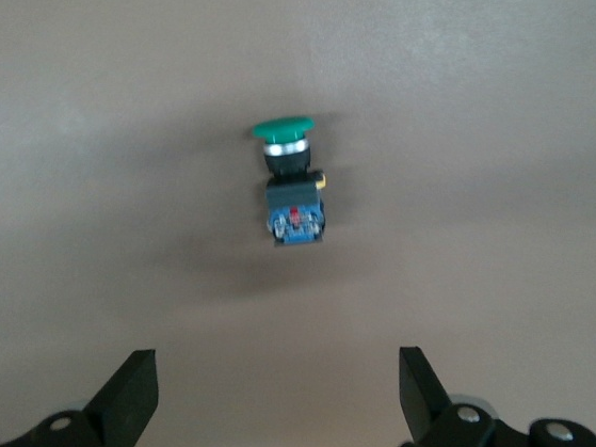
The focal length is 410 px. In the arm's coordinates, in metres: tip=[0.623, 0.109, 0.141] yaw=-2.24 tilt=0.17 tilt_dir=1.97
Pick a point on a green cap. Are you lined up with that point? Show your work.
Green cap: pixel (283, 130)
Where the gripper would land: (303, 238)
Offset right in the picture ~ -0.009 m
Offset up in the picture ~ 0.079 m
Picture right, in the arm's axes = (cos(yaw), sin(yaw)) = (cos(-2.24), sin(-2.24)) = (-0.620, -0.784)
Picture up, in the arm's axes = (-sin(yaw), cos(yaw)) = (0.784, -0.620)
Move = offset right * picture right + offset up * picture up = -0.009 * (-0.620, -0.784) + 0.079 * (0.784, -0.620) = (0.068, -0.042) m
New position = tip + move = (0.623, 0.109) + (0.068, -0.042) = (0.691, 0.067) m
Length of the move = sqrt(0.068**2 + (-0.042)**2) = 0.080 m
Lined up (within 0.02 m)? 0.080 >= 0.02, so no
